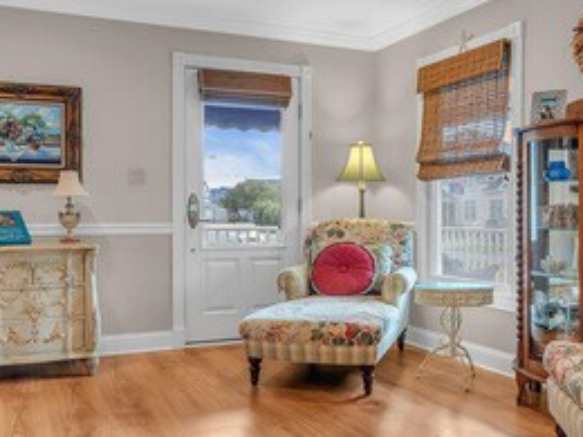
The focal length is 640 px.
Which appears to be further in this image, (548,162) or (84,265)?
(84,265)

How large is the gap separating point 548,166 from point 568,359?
1177mm

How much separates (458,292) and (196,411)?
5.11 ft

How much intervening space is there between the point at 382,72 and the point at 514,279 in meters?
2.14

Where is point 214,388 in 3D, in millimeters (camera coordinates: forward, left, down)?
(3739, 446, 980)

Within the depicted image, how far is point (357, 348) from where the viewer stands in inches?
139

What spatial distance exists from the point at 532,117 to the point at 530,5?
671 millimetres

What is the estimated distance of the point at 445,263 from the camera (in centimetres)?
469

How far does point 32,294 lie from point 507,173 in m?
3.03

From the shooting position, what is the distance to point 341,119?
5259mm

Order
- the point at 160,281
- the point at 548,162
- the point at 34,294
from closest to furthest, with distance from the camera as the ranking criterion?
the point at 548,162, the point at 34,294, the point at 160,281

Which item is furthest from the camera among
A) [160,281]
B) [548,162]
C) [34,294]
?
[160,281]

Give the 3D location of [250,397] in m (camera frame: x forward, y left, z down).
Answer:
(3.57, 0.23, 0.98)

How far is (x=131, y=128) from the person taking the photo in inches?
180

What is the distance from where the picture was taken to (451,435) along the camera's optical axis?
297 cm

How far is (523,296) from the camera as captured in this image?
3.47 meters

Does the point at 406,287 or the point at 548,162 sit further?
the point at 406,287

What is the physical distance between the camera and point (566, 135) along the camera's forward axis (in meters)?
3.17

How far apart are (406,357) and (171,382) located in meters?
1.63

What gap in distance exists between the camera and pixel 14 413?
10.9ft

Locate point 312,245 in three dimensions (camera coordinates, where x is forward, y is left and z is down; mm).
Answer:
(4481, -148, 183)

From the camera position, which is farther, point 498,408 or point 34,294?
point 34,294

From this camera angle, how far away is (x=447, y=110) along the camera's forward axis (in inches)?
175
